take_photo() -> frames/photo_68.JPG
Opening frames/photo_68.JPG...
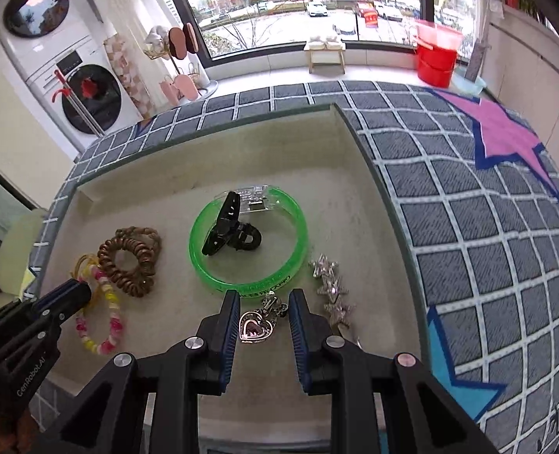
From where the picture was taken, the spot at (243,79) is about 1.538 meters away.
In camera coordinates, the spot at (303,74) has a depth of 1.423 meters.
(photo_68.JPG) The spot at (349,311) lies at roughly 0.119 meters from the camera.
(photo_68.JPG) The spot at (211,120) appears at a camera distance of 0.250 meters.
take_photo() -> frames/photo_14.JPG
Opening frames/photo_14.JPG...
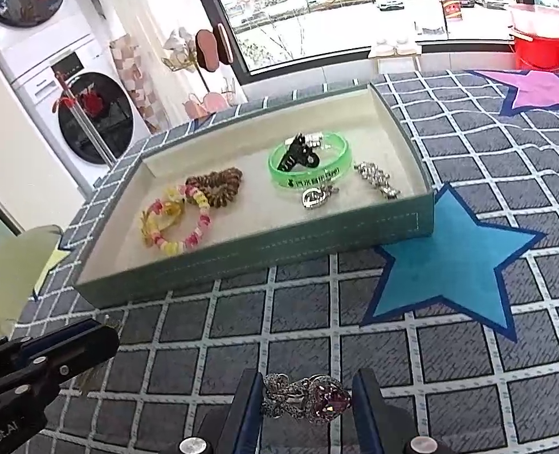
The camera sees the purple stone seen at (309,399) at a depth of 0.116 meters.
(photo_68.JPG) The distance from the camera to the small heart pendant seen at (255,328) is 0.120 meters.
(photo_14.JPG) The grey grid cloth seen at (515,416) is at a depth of 0.119 meters.
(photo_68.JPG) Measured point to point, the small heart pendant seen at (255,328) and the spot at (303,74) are 1.728 meters apart.
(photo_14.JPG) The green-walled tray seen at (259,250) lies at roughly 0.232 meters from the camera.
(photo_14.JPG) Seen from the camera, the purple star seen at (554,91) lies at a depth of 0.319 meters.
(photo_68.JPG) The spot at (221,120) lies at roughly 0.245 meters from the camera.
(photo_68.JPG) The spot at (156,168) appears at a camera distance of 0.196 meters.
